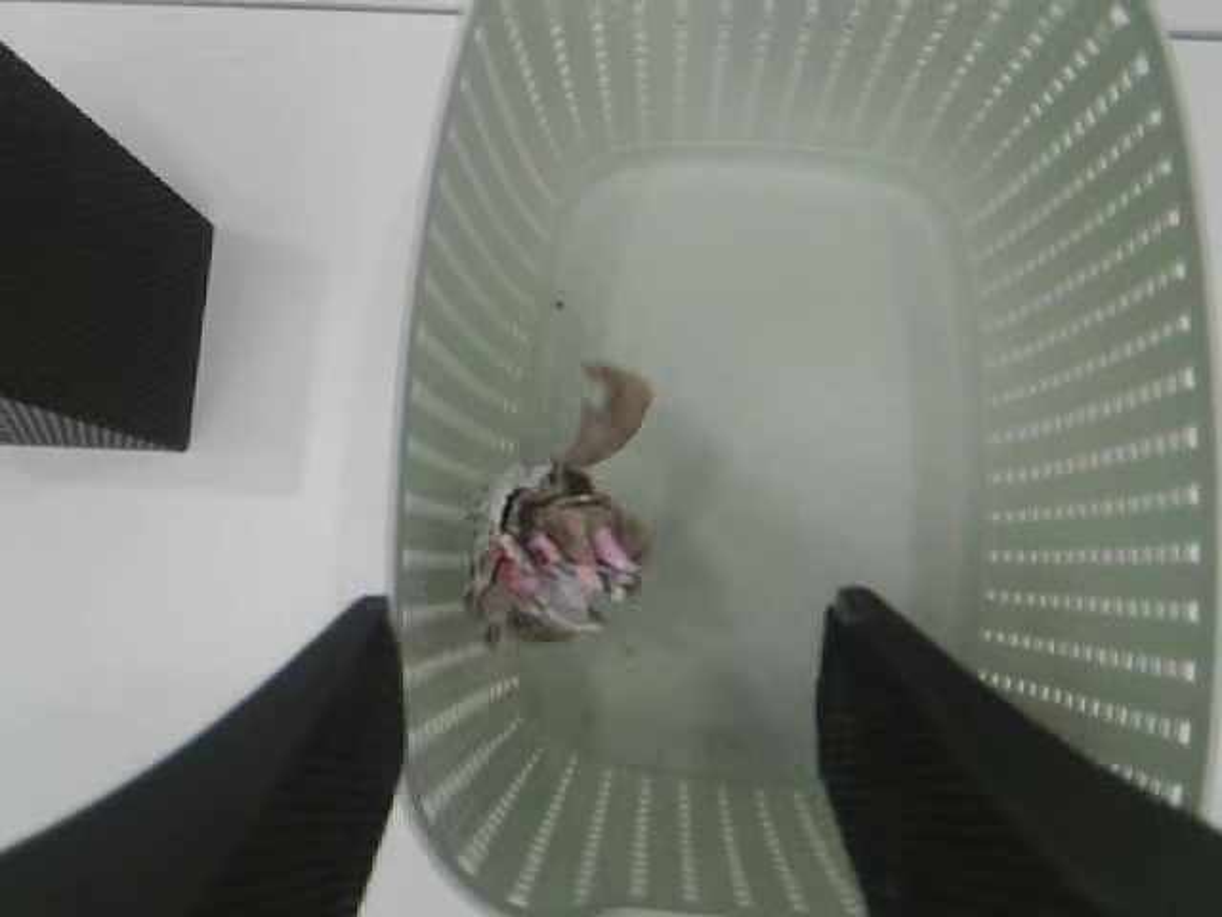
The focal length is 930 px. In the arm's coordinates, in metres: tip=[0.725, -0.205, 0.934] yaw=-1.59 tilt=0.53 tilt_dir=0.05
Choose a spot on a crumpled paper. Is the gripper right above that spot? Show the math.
Crumpled paper: at (554, 556)
Where the gripper would land: (616, 566)
Gap right in the picture ≈ -0.015 m
Gap up in the picture ≈ 0.004 m
Picture right, in the arm's axes = (cos(yaw), sin(yaw)) = (cos(-1.59), sin(-1.59)) = (-0.019, -1.000)
Picture up, in the arm's axes = (-sin(yaw), cos(yaw)) = (1.000, -0.019)
Move = gap right × picture right + gap up × picture up = -0.015 × (-0.019, -1.000) + 0.004 × (1.000, -0.019) = (0.004, 0.015) m
Goal = tip + move = (0.725, -0.205) + (0.004, 0.015) = (0.729, -0.190) m
Distance to move = √(0.004² + 0.015²) = 0.016 m
Lined up (within 0.02 m)? 0.016 < 0.02, so yes
